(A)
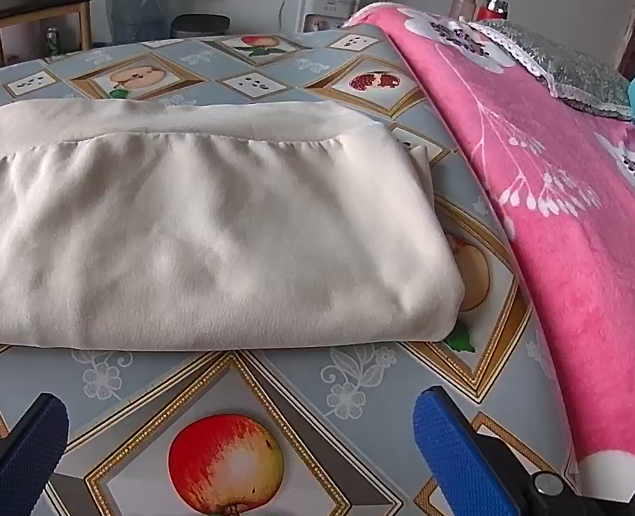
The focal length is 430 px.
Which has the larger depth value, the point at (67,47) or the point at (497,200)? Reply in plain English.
That's the point at (67,47).
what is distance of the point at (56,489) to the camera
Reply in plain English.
Its depth is about 0.155 m.
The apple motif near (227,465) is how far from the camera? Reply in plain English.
0.188 m.
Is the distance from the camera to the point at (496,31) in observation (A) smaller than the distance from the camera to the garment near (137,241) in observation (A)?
no
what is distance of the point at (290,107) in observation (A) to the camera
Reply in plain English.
0.382 m.
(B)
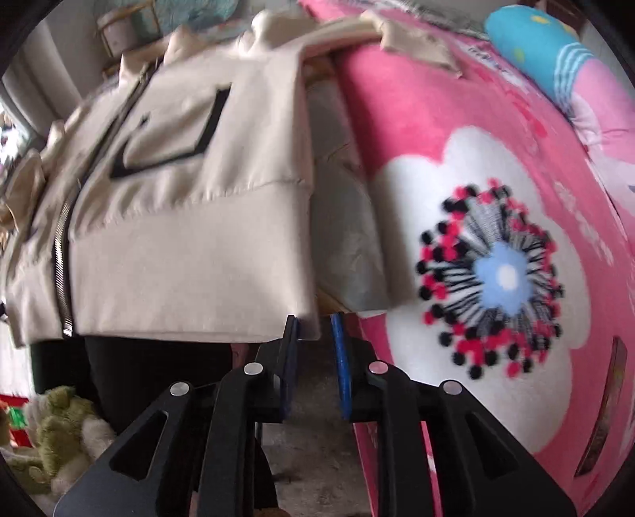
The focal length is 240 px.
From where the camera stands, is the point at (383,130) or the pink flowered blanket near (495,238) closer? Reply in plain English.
It's the pink flowered blanket near (495,238).
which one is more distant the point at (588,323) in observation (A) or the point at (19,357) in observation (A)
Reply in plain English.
the point at (588,323) in observation (A)
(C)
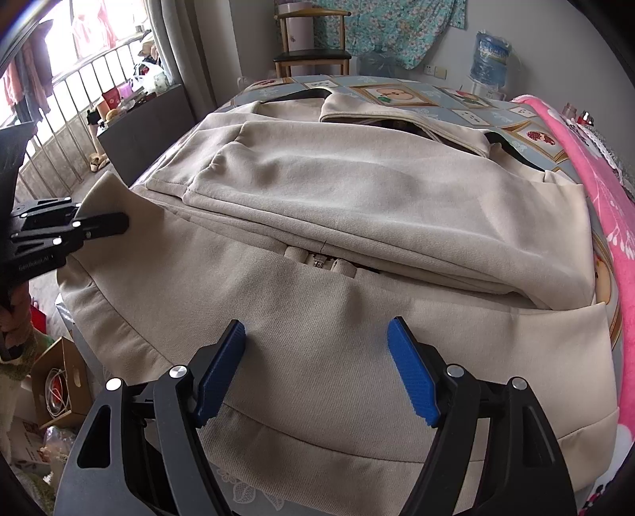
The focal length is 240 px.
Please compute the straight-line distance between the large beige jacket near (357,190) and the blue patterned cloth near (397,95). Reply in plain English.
Estimated: 0.325 m.
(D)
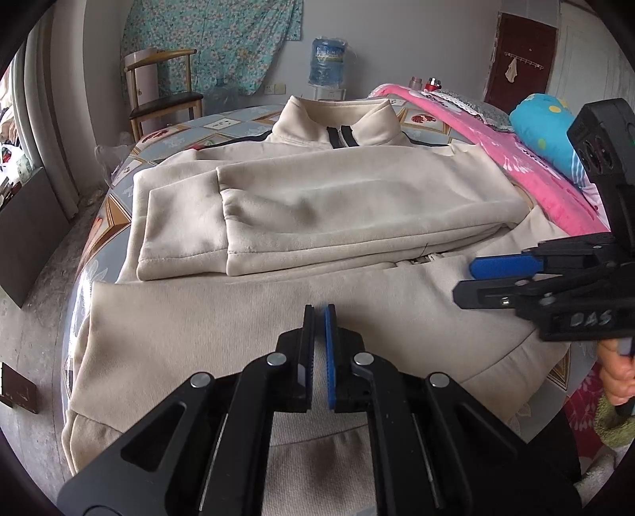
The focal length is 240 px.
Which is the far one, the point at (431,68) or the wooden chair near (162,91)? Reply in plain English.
The point at (431,68) is the more distant one.
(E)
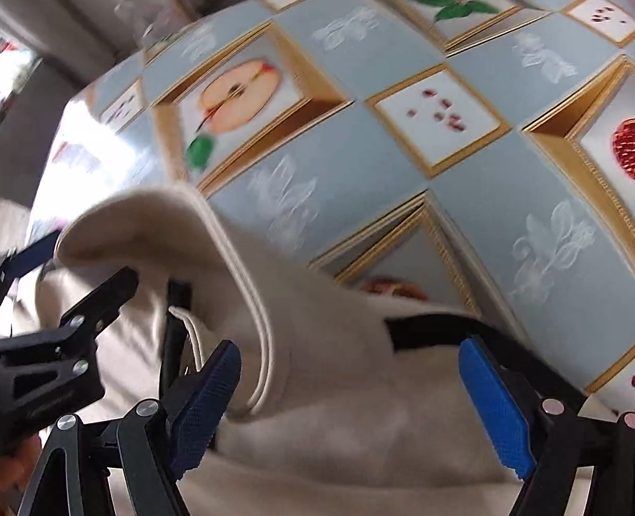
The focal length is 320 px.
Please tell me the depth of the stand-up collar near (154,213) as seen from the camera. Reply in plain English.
Its depth is about 0.137 m.
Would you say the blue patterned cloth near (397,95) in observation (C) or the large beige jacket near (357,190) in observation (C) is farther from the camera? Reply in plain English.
That's the blue patterned cloth.
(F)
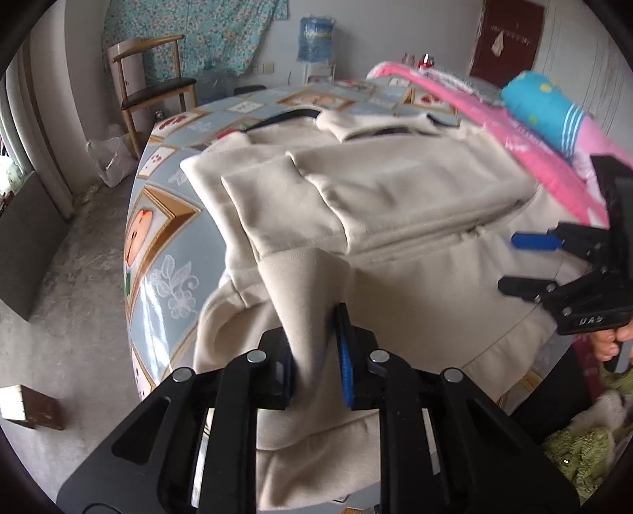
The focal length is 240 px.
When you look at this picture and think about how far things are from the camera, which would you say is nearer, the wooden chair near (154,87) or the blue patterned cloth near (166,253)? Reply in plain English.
The blue patterned cloth is closest.
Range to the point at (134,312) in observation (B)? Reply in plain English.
0.130 m from the camera.
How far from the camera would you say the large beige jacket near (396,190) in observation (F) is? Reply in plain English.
That's 0.222 m.
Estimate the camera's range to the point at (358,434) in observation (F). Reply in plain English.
Depth: 0.095 m.
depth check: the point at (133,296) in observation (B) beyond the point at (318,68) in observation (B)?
no
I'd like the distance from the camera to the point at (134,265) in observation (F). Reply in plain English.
Around 0.181 m.
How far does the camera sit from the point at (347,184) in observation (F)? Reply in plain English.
Around 0.207 m.
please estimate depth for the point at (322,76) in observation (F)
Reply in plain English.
That's 1.485 m.
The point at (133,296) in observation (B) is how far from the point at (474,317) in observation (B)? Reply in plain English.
It's about 0.225 m.
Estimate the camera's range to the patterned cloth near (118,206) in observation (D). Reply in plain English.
Around 0.201 m.
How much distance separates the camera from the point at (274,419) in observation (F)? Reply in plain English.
It's roughly 0.086 m from the lens.
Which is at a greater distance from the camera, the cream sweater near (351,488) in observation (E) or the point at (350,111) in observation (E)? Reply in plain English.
That's the point at (350,111) in observation (E).
